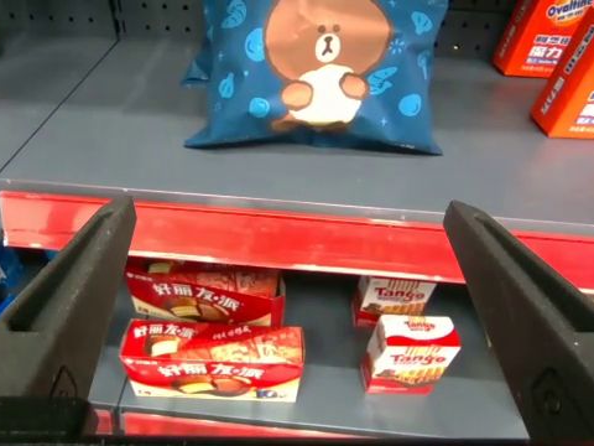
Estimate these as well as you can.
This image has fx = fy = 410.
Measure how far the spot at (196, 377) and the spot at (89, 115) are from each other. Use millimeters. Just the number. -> 355
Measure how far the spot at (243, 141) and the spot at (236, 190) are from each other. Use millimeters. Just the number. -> 64
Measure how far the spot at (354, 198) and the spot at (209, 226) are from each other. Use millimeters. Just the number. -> 104
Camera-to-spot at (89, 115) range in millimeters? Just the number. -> 351
